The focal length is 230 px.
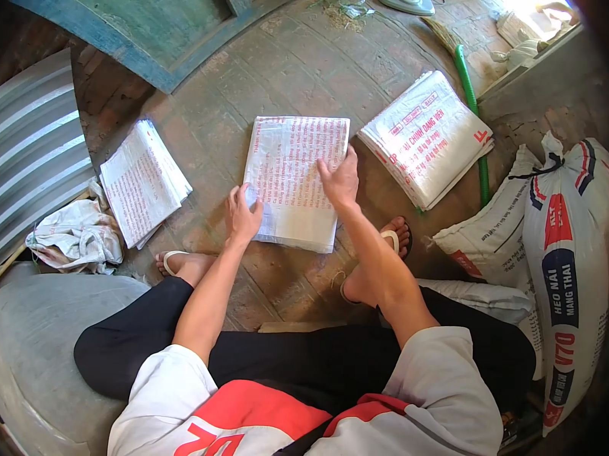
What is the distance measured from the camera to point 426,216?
585 mm

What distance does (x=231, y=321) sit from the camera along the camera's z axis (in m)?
0.665

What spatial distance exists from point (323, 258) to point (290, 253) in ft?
0.296

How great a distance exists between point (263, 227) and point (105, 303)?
1.514ft

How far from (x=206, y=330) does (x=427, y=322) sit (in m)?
0.342

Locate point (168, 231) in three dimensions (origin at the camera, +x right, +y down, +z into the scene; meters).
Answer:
(-0.428, 0.013, 0.652)

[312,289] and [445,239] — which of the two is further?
[312,289]

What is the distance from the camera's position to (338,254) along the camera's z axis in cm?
62.5

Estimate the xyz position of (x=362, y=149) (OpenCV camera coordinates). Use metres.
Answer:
(0.161, -0.212, 0.597)

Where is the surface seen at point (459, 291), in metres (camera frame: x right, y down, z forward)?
(0.338, 0.137, 0.413)

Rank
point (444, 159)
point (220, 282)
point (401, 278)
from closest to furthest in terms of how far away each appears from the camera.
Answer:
1. point (401, 278)
2. point (220, 282)
3. point (444, 159)

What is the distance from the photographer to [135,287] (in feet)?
1.832

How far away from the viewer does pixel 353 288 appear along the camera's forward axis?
1.661 ft

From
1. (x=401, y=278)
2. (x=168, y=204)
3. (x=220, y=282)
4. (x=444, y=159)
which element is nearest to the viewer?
(x=401, y=278)

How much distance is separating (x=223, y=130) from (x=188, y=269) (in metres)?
0.412

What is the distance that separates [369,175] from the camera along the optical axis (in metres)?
0.600

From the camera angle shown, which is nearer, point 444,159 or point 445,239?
point 445,239

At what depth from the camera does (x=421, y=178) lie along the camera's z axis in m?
0.527

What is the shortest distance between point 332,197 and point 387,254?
181 mm

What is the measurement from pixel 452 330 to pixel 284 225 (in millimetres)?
460

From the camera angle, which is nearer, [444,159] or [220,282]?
[220,282]

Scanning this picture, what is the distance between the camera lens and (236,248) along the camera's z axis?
0.492 m

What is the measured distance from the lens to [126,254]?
0.670 meters
